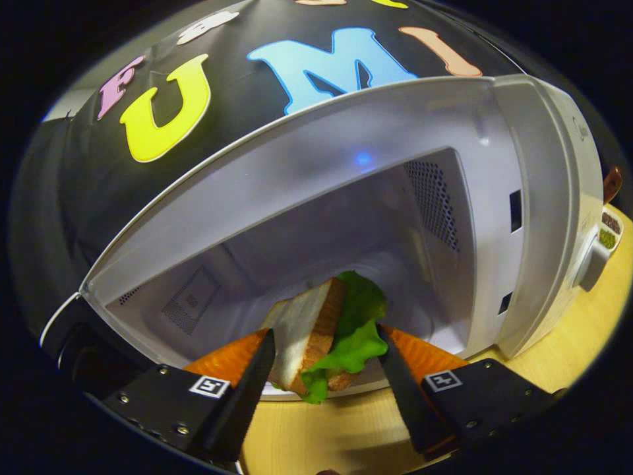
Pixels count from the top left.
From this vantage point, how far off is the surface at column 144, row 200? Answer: around 16.0 in
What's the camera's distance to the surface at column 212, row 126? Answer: around 14.3 in
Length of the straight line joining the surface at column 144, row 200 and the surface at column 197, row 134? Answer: around 9.4 in
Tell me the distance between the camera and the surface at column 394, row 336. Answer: around 4.3 in
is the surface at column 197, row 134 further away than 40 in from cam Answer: no
